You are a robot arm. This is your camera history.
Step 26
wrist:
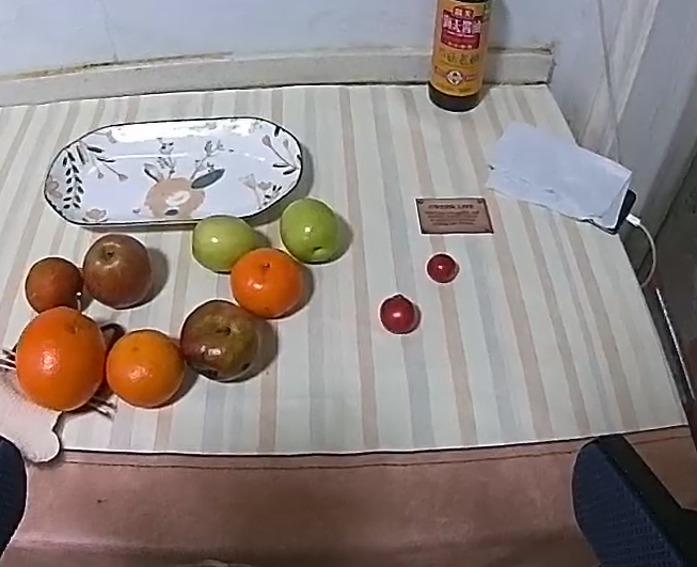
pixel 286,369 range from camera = 21.8 inches
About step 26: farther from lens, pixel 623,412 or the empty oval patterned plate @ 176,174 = The empty oval patterned plate @ 176,174
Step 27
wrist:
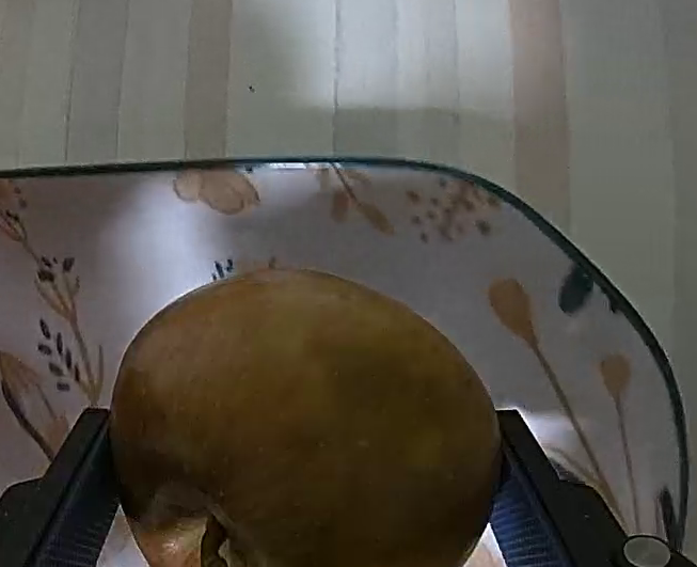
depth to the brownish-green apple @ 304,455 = 3.2 inches
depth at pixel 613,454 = 5.1 inches
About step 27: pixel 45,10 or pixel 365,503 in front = Pixel 365,503
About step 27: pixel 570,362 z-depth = 5.1 inches
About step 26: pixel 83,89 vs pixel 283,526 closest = Pixel 283,526
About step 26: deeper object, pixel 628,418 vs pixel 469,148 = Pixel 469,148
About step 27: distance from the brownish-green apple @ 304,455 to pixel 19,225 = 4.4 inches
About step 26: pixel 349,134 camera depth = 29.1 inches
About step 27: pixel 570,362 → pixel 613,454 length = 0.9 inches
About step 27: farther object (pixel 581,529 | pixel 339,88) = Pixel 339,88
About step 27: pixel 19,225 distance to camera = 6.1 inches
